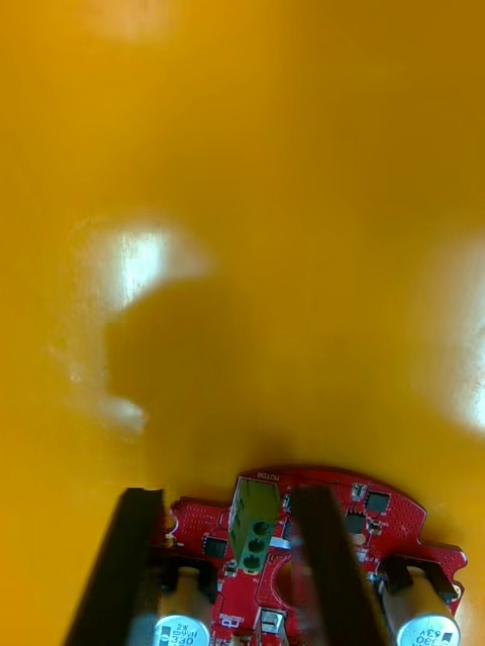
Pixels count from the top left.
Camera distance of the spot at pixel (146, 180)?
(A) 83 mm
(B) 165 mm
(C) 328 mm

A

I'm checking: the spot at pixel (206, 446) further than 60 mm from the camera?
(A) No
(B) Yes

B

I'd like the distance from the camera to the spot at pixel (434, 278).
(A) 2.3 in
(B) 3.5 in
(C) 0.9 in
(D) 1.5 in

B

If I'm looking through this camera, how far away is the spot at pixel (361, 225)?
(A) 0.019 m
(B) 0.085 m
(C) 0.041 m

B

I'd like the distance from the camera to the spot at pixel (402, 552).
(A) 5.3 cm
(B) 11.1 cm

B

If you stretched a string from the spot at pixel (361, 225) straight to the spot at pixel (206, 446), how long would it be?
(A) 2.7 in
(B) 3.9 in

A

